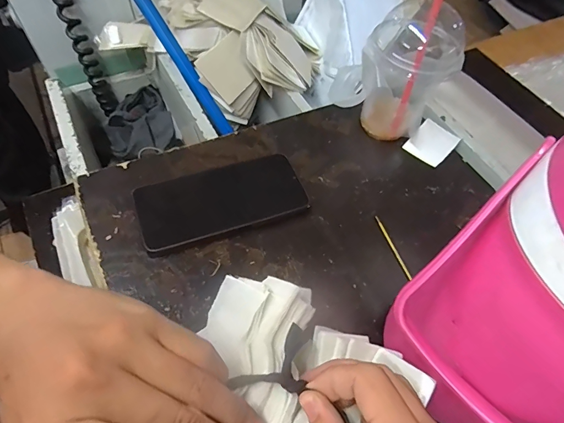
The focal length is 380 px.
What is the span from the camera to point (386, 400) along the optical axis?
6.86 inches

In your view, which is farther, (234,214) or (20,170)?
(20,170)

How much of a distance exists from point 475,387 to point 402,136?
31.0 cm

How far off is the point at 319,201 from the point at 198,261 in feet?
0.448

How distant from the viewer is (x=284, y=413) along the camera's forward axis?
8.21 inches

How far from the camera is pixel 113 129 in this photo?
0.602 metres

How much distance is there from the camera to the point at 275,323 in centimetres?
24.8

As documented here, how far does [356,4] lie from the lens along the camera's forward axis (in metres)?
0.546

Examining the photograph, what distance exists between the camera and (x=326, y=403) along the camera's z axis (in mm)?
201

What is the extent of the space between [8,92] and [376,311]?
3.696 ft

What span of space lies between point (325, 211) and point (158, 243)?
16.4 cm

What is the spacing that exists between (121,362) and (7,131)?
124.3 centimetres

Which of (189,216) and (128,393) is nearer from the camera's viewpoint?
(128,393)

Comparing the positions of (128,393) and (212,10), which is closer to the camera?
(128,393)

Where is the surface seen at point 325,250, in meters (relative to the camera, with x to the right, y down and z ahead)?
(0.042, 0.037, 0.359)

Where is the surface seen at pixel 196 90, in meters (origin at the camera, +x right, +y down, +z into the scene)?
(-0.127, -0.180, 0.562)

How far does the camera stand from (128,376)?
15.6cm

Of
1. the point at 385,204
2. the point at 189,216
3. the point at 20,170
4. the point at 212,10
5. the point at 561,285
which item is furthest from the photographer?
the point at 20,170

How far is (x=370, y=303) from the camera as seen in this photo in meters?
0.333

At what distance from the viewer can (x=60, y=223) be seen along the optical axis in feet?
2.275

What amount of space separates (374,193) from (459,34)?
17.1 cm

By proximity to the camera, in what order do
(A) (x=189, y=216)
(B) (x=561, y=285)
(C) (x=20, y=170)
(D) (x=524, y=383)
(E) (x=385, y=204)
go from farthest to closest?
1. (C) (x=20, y=170)
2. (E) (x=385, y=204)
3. (A) (x=189, y=216)
4. (D) (x=524, y=383)
5. (B) (x=561, y=285)

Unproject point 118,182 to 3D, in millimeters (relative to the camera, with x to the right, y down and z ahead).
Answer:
(-164, -29, 378)
